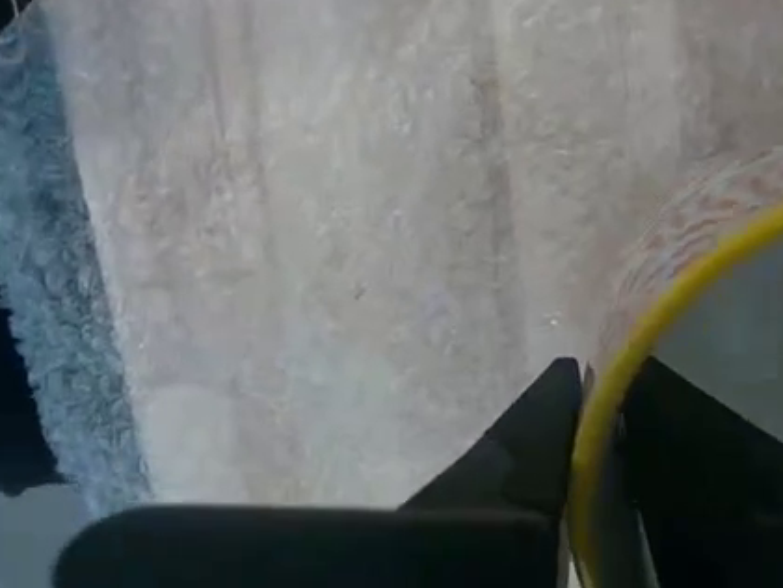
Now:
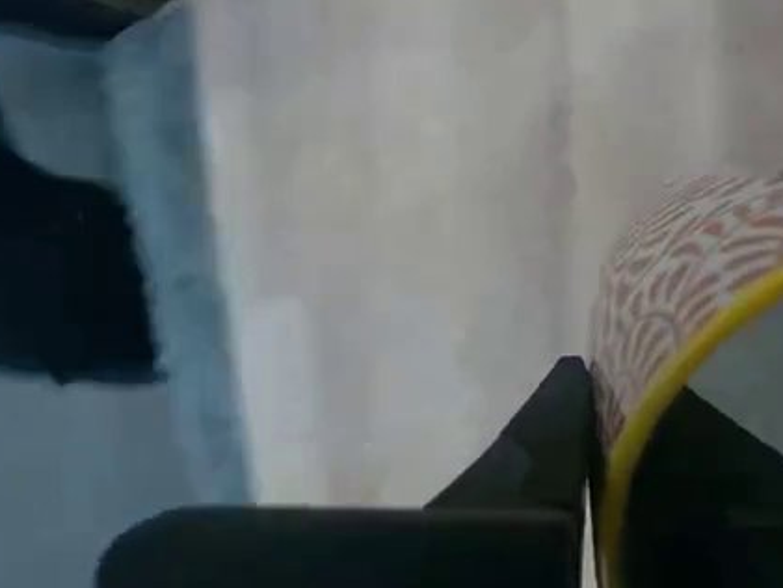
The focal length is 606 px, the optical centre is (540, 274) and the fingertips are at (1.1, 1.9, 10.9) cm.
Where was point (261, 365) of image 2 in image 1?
[168, 457]
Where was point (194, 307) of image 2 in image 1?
[87, 399]
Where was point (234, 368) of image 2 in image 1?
[137, 458]
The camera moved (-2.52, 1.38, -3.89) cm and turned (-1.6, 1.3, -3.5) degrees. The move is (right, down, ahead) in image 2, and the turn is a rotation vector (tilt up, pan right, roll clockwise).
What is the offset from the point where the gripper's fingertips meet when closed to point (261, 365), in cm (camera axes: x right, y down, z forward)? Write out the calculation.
Same point in image 1: (168, 457)
Lens distortion: small
Without the rotation = (168, 457) rotated by (1.6, -1.3, 3.5) degrees = (142, 418)
Shift in x = 142 - 261 = -119 px
Pixels from centre = 142 - 540 = -398 px
Depth = (focal length * move right - pixels from centre * move ahead) / shift = (606 * (-2.52) - (-398) * (-3.89)) / (-119) = (-1527.12 - 1548.22) / (-119) = -3075.34 / (-119) = 25.8 cm
Right of the camera = (x - centre x) * depth / focal length = (261 - 540) * 25.8 / 606 = -11.9 cm
Down from the camera = (y - centre y) * depth / focal length = (365 - 274) * 25.8 / 606 = 3.9 cm
Offset = (right, down, depth) - fingertips = (-11.9, 3.9, 25.8) - (1.1, 1.9, 10.9) = (-13.0, 2.0, 14.9) cm
If I closed now, would that point be between the fingertips? no
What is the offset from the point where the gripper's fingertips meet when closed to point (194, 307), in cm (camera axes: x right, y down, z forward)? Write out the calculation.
Same point in image 1: (87, 399)
Lens distortion: small
Without the rotation = (87, 399) rotated by (1.6, -1.3, 3.5) degrees = (61, 355)
Shift in x = 61 - 194 = -133 px
Pixels from centre = 61 - 540 = -479 px
Depth = (focal length * move right - pixels from centre * move ahead) / shift = (606 * (-2.52) - (-479) * (-3.89)) / (-133) = (-1527.12 - 1863.31) / (-133) = -3390.43 / (-133) = 25.5 cm
Right of the camera = (x - centre x) * depth / focal length = (194 - 540) * 25.5 / 606 = -14.6 cm
Down from the camera = (y - centre y) * depth / focal length = (307 - 274) * 25.5 / 606 = 1.4 cm
Offset = (right, down, depth) - fingertips = (-14.6, 1.4, 25.5) - (1.1, 1.9, 10.9) = (-15.7, -0.5, 14.6) cm
If I closed now, would that point be between the fingertips? no
